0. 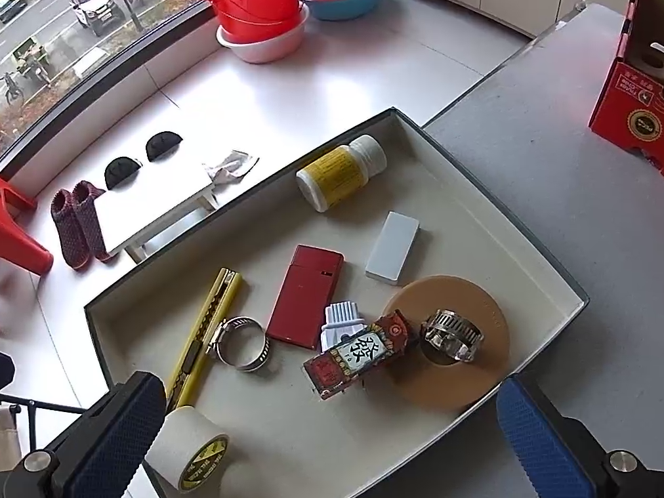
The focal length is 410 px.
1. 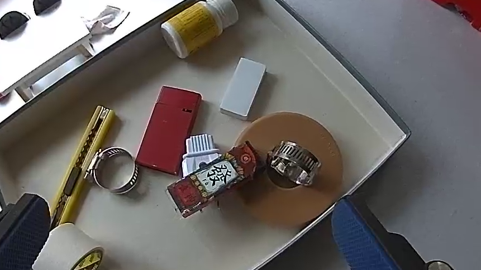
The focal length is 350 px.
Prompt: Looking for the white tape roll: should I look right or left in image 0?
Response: Left

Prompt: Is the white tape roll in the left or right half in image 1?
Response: Left

